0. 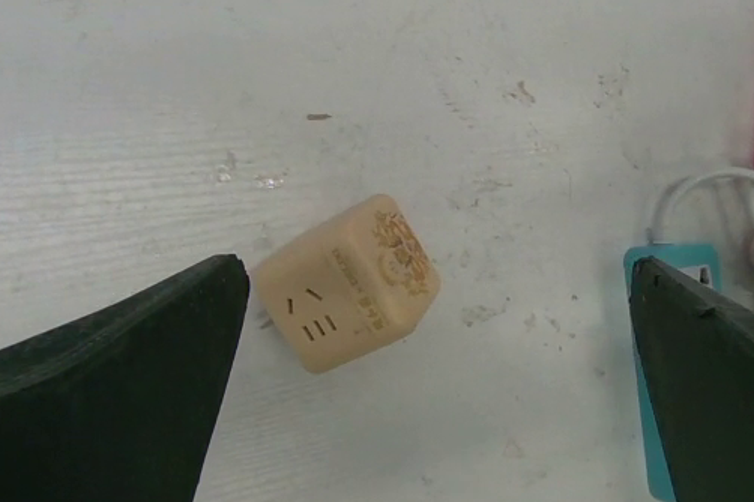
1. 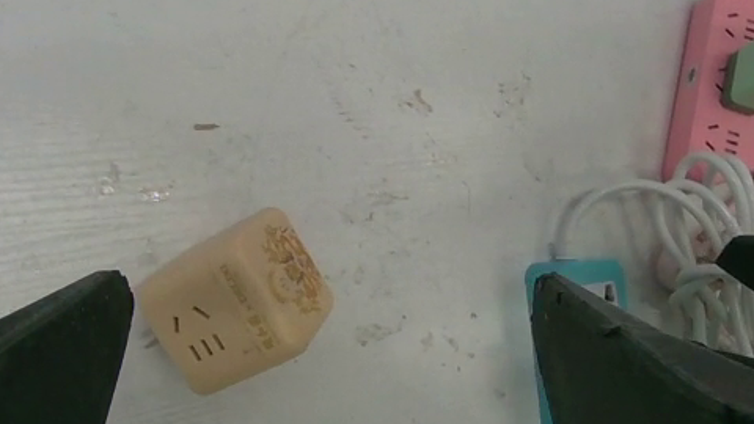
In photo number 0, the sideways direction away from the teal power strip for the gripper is left.
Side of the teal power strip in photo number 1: right.
